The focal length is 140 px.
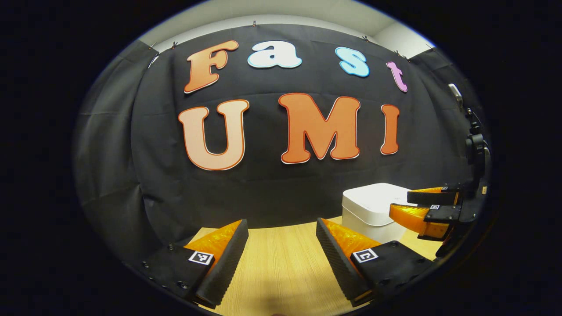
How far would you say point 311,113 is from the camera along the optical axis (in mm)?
507

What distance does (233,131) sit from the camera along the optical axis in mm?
510

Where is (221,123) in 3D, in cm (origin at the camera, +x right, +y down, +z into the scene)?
(-23.3, -16.3, 50.3)

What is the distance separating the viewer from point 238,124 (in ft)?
1.665

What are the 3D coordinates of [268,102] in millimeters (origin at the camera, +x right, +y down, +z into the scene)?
(-47, -257, 502)

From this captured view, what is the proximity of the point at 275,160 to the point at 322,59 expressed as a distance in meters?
0.584

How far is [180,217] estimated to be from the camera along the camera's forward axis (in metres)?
0.507

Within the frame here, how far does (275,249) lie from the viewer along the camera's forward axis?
1.224ft

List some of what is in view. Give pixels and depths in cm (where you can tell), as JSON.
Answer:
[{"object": "dark stand", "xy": [476, 149]}, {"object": "black cloth wall", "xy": [281, 176], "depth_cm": 55.6}]

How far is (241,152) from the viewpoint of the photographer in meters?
0.524

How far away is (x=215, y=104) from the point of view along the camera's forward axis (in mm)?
487

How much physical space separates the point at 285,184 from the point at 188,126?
49.5cm

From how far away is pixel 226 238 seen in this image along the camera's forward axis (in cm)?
9.4

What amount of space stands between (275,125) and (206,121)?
0.286 meters

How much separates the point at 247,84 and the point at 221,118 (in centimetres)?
18.8
